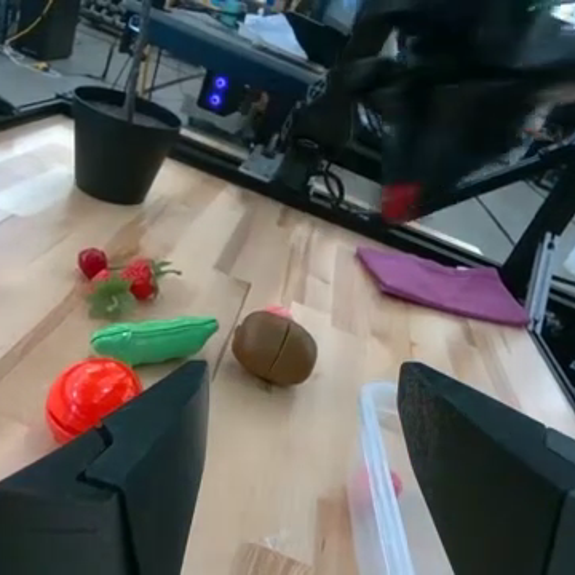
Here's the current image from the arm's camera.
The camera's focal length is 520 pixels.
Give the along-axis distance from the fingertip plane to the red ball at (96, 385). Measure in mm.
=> Looks like 154 millimetres.
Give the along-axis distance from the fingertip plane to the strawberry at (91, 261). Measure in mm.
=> Looks like 319 millimetres.
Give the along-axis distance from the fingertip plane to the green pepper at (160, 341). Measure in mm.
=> Looks like 237 millimetres.
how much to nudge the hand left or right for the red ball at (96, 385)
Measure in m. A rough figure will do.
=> Something like 0.10 metres left.
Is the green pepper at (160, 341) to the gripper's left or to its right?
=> Left for the green pepper at (160, 341).
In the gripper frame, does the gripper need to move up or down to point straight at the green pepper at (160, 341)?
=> It's down in the gripper's frame.
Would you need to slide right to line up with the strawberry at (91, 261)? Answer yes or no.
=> No.
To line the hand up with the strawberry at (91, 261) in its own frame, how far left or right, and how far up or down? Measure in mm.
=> It's 151 millimetres left and 66 millimetres down.
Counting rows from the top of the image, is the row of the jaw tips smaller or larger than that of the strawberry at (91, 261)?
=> The row number is larger for the jaw tips.
